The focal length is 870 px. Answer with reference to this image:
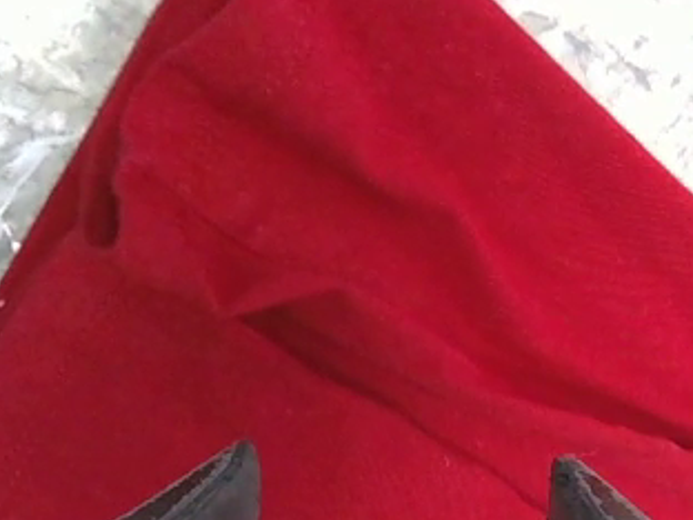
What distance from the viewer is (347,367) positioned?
25.9 centimetres

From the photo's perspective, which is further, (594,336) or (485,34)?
(594,336)

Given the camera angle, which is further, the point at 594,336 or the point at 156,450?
the point at 594,336

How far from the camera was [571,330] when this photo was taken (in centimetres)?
29.1

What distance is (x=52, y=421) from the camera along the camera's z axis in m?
0.227

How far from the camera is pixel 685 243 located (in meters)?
0.299

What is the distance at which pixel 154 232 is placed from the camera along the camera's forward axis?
0.748ft

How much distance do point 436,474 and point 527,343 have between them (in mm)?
53

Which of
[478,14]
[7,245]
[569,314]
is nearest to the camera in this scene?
[7,245]

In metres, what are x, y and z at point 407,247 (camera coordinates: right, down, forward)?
(0.018, -0.003, 0.261)

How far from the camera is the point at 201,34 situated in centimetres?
22.3

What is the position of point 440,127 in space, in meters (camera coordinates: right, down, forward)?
(0.028, -0.038, 0.256)

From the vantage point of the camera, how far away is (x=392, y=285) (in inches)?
10.31

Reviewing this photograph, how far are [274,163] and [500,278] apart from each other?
0.081 m

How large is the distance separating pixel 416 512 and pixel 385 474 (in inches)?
0.78

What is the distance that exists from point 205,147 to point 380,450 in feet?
0.347

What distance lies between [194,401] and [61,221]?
0.058 metres

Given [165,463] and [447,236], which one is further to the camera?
[447,236]

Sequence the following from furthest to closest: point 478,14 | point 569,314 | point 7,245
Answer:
point 569,314 → point 478,14 → point 7,245

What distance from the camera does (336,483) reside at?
266 millimetres

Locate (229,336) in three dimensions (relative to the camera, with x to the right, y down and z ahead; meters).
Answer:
(-0.032, 0.021, 0.243)

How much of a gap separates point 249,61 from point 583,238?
0.123 m

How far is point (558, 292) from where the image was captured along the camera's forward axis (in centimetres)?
28.6
